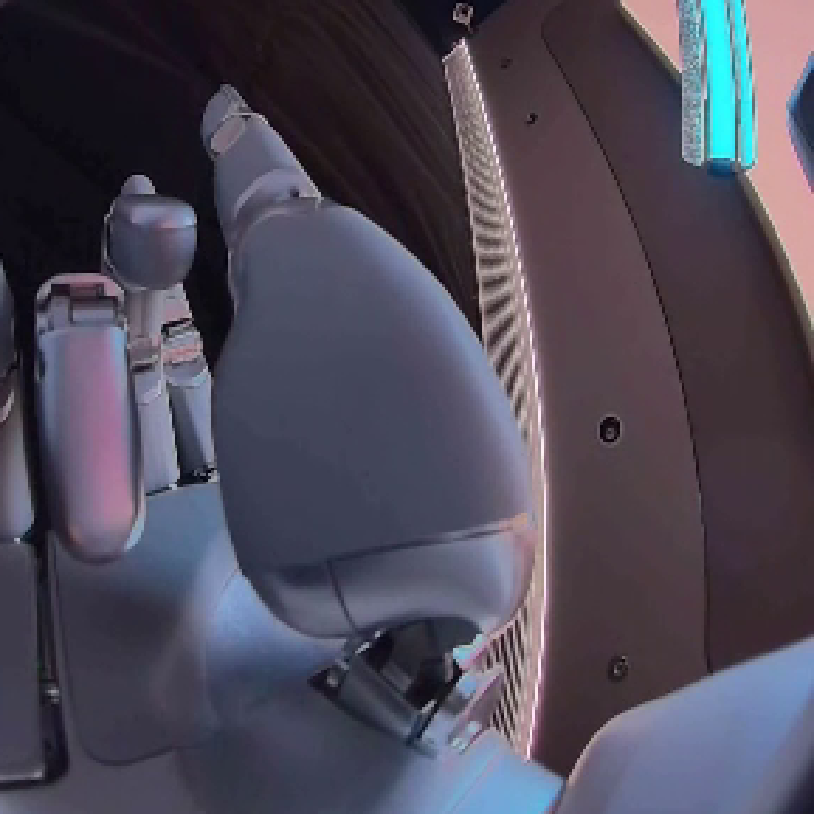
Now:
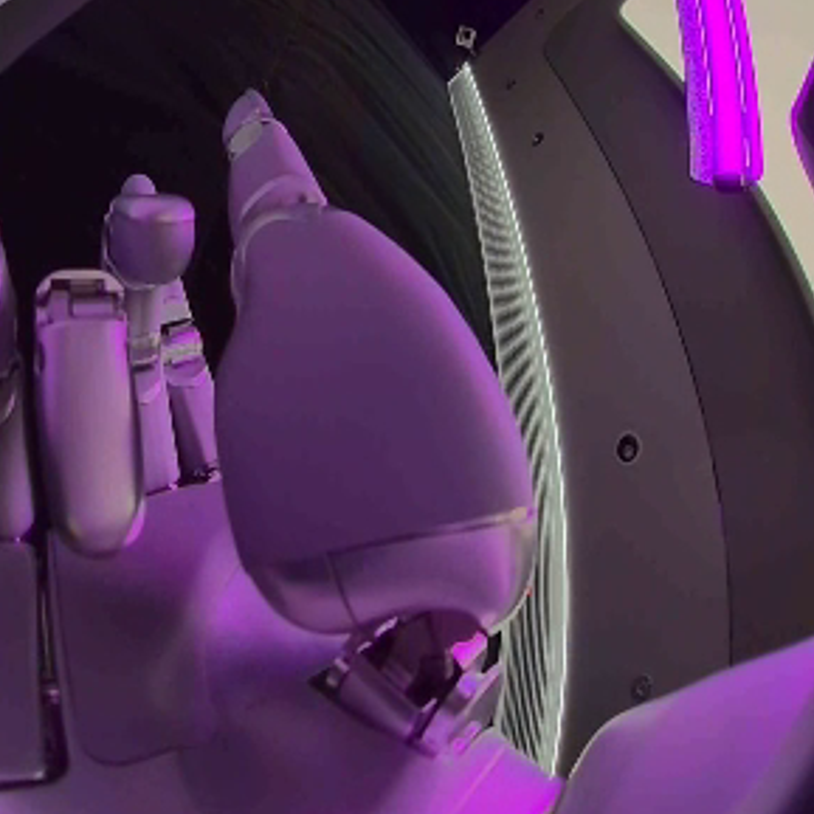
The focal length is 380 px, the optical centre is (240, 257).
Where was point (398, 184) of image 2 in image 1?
[390, 155]
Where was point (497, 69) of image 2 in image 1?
[493, 47]
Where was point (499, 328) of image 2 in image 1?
[486, 305]
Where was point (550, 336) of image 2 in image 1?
[537, 317]
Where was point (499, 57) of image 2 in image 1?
[496, 36]
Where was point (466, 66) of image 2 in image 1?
[462, 42]
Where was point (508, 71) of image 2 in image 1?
[504, 50]
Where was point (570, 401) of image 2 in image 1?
[554, 381]
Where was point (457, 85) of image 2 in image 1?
[453, 61]
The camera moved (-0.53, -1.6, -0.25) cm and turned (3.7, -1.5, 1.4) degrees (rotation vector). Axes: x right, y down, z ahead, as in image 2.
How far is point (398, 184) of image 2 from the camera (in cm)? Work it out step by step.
In image 1: (390, 155)
Lens distortion: too large to triangulate
Depth by eye ≈ 149.0 cm
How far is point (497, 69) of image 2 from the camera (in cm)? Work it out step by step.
In image 1: (493, 47)
Lens distortion: too large to triangulate
Depth by eye ≈ 223.5 cm
